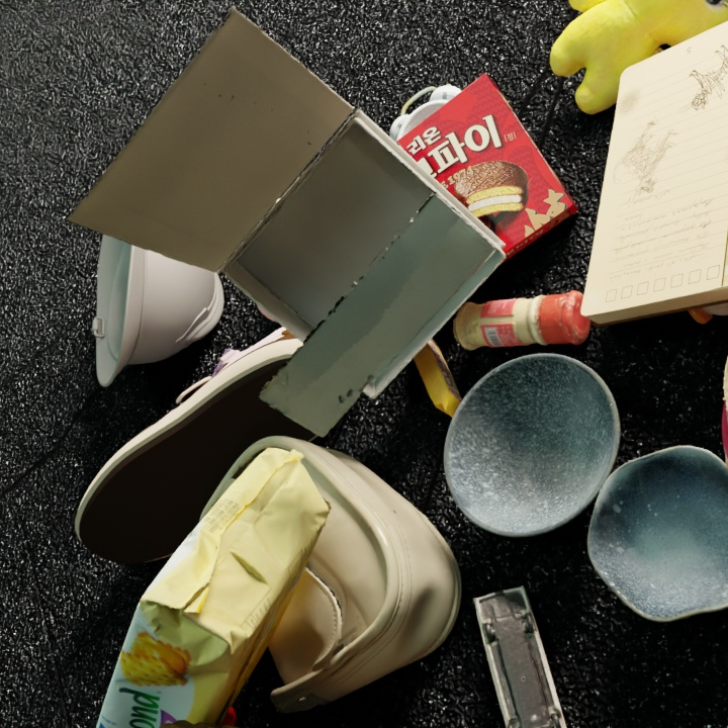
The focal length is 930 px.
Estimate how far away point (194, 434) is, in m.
0.806
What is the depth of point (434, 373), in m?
0.772
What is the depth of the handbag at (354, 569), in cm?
72.6
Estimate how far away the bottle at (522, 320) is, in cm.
74.4
